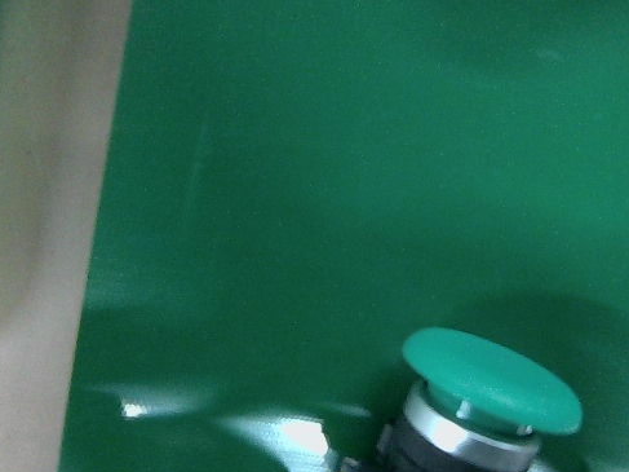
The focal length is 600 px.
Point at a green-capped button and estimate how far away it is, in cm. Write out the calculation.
Location: (487, 386)
Endpoints: (403, 345), (577, 429)
Apparent span = √((577 - 403)² + (429 - 345)²) = 193 px
True span ≈ 4.0 cm
Distance from the camera = focal length · true span / apparent span = 600 · 4.0 / 193 = 12.4 cm
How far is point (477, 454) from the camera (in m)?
0.12
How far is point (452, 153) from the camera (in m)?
0.13
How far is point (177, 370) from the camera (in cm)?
13.2
